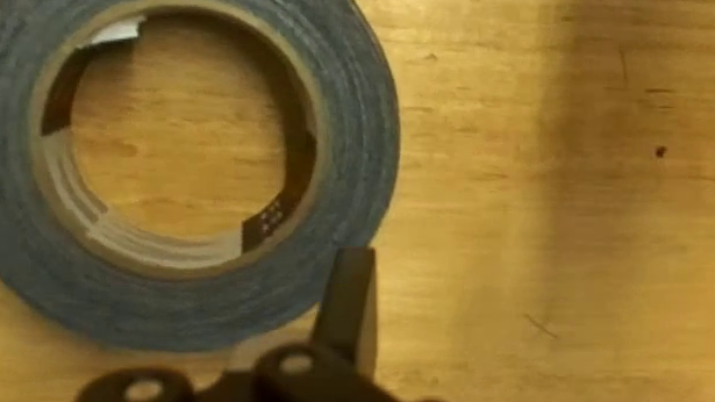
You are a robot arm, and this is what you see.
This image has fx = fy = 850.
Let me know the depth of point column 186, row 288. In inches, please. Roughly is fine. 10 inches
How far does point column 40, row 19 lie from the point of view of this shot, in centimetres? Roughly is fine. 24 centimetres
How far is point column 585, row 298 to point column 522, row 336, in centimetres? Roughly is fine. 3 centimetres
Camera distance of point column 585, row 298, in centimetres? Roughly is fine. 33 centimetres
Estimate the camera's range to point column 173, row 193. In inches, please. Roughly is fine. 12 inches
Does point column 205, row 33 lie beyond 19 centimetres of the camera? Yes
